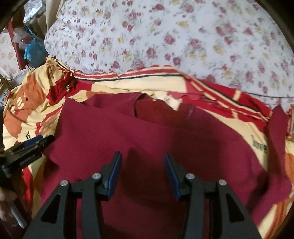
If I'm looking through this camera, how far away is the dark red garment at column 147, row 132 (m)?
It's about 0.161m away.
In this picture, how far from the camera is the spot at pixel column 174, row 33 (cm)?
19.1cm, roughly.
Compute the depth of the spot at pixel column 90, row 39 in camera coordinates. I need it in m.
0.279m from the camera.
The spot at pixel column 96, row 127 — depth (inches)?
Maybe 6.9in.
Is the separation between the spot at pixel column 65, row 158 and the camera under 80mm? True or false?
false
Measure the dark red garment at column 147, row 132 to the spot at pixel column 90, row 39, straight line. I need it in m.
Roughly 0.389m.
